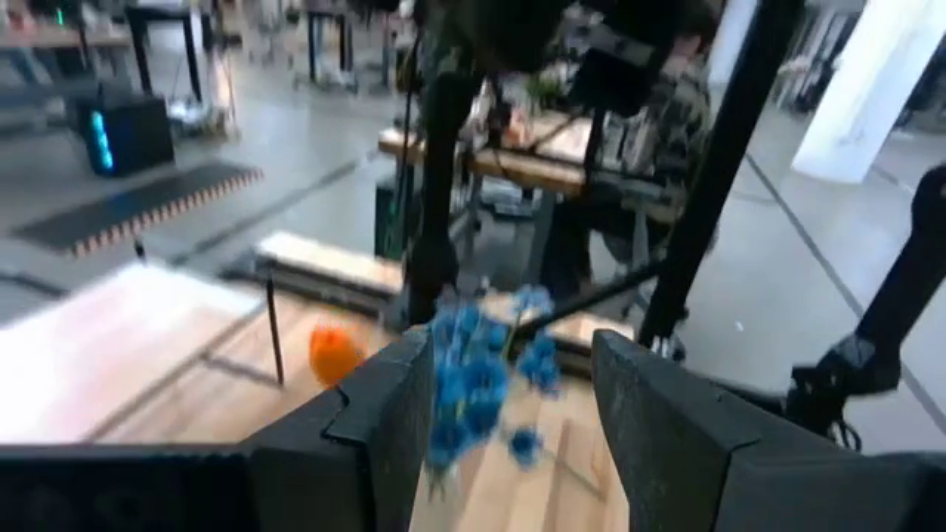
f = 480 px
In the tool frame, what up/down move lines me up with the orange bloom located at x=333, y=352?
0.095 m down
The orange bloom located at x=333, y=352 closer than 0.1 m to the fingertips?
no
